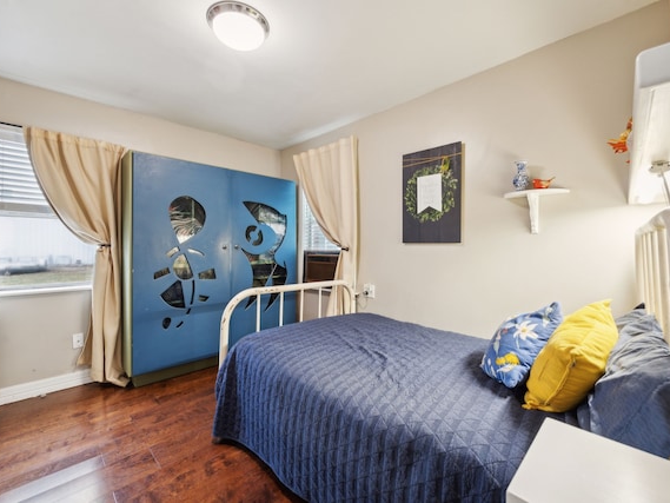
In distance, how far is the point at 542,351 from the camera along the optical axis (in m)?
0.99

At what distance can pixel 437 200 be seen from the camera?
218 centimetres

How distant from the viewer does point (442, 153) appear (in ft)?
7.02

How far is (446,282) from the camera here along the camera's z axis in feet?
7.01

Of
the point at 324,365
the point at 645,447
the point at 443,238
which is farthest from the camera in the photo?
the point at 443,238

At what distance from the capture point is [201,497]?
4.43ft

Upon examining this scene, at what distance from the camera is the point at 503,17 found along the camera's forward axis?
1.49m

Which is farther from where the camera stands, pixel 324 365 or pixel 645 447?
pixel 324 365

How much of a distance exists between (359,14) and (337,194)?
1.48 meters

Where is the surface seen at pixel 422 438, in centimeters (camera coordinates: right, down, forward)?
(26, 55, 87)

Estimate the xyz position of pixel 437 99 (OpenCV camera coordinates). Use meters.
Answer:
(0.75, -1.11, 2.18)

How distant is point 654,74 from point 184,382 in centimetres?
301

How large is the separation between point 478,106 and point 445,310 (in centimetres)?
140

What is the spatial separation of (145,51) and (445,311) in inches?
99.4

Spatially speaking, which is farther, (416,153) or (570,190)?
(416,153)

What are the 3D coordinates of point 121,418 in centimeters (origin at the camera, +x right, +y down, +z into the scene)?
(-138, 109, 198)

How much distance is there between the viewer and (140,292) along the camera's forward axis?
7.67 feet

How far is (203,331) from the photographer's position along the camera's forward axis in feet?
8.65

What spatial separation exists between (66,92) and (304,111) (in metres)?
1.79

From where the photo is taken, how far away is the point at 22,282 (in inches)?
88.9

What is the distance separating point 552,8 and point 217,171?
2500mm

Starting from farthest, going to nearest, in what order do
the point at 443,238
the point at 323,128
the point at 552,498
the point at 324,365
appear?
the point at 323,128
the point at 443,238
the point at 324,365
the point at 552,498

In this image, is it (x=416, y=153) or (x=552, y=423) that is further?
(x=416, y=153)
